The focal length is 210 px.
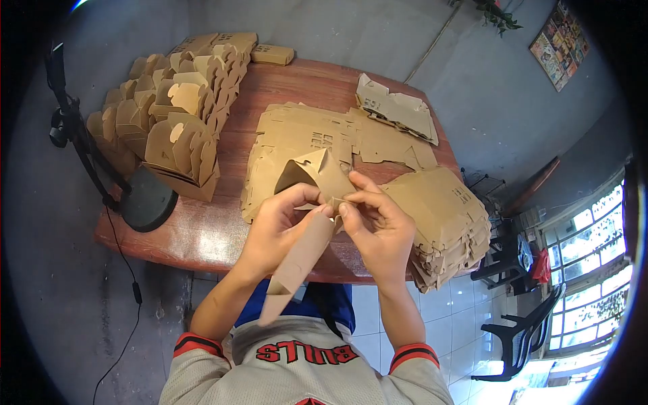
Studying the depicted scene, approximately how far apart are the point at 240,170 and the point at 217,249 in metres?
0.180

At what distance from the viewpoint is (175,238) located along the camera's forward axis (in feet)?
1.114

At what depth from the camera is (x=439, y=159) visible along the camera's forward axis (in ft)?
1.875

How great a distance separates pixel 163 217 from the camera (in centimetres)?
33.4

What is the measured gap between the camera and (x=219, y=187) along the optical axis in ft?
1.326

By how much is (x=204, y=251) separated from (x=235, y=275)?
17.8cm

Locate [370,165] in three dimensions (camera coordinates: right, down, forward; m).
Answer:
(0.122, -0.115, 0.505)

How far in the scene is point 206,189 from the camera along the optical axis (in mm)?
343

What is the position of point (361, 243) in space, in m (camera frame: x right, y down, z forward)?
(0.041, 0.035, 0.214)

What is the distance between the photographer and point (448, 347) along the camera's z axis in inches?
38.76

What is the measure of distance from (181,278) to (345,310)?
80.7cm

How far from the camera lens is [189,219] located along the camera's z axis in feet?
1.194

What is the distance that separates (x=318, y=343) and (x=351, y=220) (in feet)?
0.895

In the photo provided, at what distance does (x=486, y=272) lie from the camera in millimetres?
1235

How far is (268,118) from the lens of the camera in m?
0.477

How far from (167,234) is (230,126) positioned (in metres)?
0.310

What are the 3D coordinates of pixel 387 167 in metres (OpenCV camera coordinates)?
(0.169, -0.113, 0.512)

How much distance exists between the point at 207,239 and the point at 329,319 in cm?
33.6
